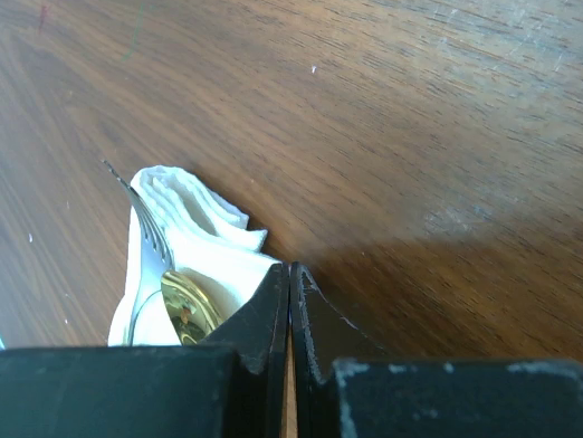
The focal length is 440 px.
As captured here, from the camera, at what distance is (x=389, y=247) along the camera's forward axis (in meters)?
0.128

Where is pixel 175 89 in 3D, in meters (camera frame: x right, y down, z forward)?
(-0.051, -0.057, 0.193)

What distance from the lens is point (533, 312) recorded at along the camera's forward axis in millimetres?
103

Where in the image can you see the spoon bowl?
(188, 307)

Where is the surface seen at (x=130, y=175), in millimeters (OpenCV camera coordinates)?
(-86, -23, 235)

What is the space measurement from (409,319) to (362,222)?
0.103ft

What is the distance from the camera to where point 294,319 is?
0.318 feet

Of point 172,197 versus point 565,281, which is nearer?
point 565,281

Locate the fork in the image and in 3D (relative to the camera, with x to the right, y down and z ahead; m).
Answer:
[146,219], at (-0.059, 0.000, 0.179)

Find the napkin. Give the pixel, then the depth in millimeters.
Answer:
(191,219), 168 millimeters

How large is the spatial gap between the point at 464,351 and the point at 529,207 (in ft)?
0.140

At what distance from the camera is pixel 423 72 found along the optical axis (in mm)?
113

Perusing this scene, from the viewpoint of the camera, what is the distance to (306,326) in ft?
0.296

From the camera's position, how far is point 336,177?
0.138 m

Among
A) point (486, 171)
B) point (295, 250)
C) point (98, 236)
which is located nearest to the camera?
point (486, 171)

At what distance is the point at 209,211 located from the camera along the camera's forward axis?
17.1 centimetres

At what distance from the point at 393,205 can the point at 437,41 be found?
0.044 metres

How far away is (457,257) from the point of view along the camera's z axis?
4.49 inches

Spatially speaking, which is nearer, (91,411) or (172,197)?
(91,411)
